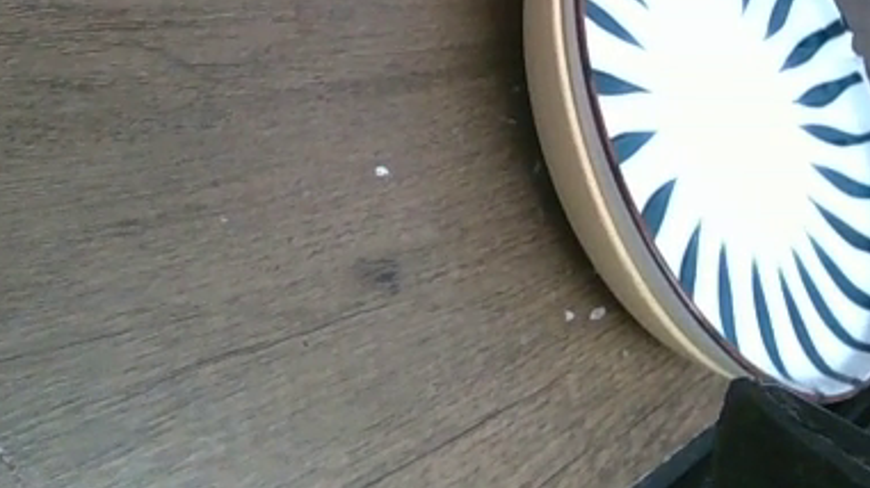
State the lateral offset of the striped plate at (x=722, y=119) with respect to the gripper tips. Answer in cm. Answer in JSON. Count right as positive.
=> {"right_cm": 15.0}
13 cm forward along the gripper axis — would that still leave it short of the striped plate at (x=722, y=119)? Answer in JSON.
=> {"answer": true}
